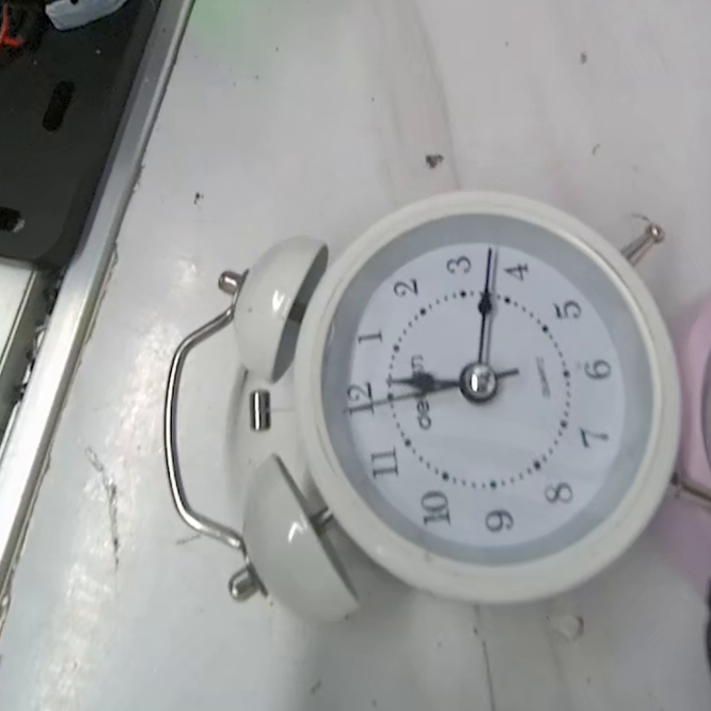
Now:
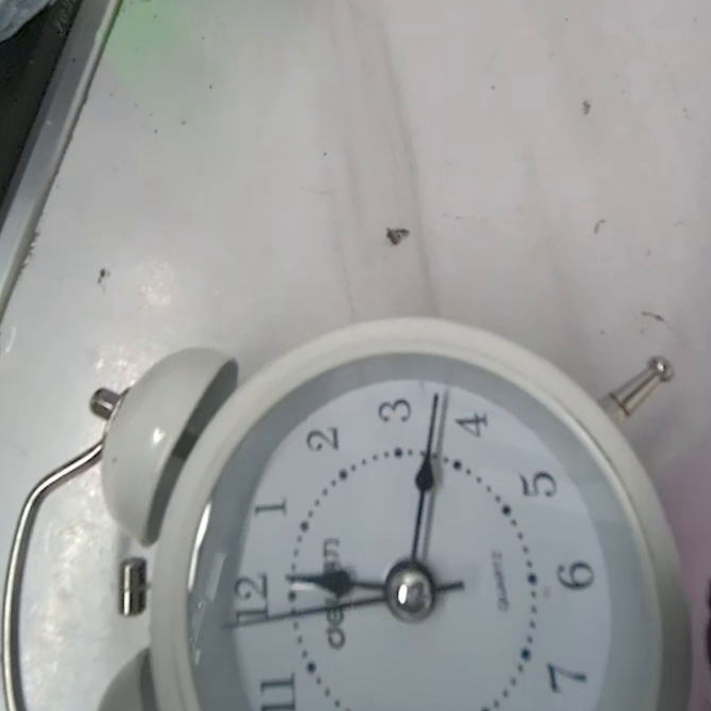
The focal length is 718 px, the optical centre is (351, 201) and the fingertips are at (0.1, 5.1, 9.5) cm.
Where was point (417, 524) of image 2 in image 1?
[481, 338]
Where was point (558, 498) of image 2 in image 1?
[583, 318]
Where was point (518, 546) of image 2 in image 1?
[554, 352]
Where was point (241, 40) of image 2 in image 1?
[301, 11]
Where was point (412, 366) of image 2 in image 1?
[472, 226]
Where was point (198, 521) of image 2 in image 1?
[323, 343]
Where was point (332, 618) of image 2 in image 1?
[421, 408]
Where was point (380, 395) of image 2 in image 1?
[447, 254]
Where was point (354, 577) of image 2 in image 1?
[436, 378]
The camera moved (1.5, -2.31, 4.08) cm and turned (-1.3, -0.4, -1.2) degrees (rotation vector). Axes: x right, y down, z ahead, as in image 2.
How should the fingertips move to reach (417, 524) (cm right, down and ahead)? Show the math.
In image 1: (481, 338)
Lens distortion: small
With the camera's turn undone = (481, 338) rotated by (1.3, 0.4, 1.2) degrees = (483, 324)
Parallax in y = 324 − 524 = -200 px
Pixels from centre = 324 − 201 = 123 px
Depth = (focal length × move down − pixels from centre × move ahead) / parallax = (718 × (-2.31) − 123 × 4.08) / (-200) = (-1658.58 − 501.84) / (-200) = -2160.42 / (-200) = 10.8 cm
Right of the camera ≈ 1.0 cm
Down from the camera ≈ 4.5 cm
From the fingertips = (right, down, depth) − fingertips = (1.0, 4.5, 10.8) − (0.1, 5.1, 9.5) = (0.9, -0.6, 1.3) cm
Would the fingertips close on that exact spot? maybe
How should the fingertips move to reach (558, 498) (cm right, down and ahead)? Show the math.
In image 1: (583, 318)
Lens distortion: small
With the camera's turn undone = (583, 318) rotated by (1.3, 0.4, 1.2) degrees = (585, 306)
Parallax in y = 306 − 498 = -192 px
Pixels from centre = 306 − 201 = 105 px
Depth = (focal length × move down − pixels from centre × move ahead) / parallax = (718 × (-2.31) − 105 × 4.08) / (-192) = (-1658.58 − 428.4) / (-192) = -2086.98 / (-192) = 10.9 cm
Right of the camera ≈ 3.2 cm
Down from the camera ≈ 4.2 cm
From the fingertips = (right, down, depth) − fingertips = (3.2, 4.2, 10.9) − (0.1, 5.1, 9.5) = (3.1, -0.9, 1.4) cm
Would the fingertips close on that exact spot? no
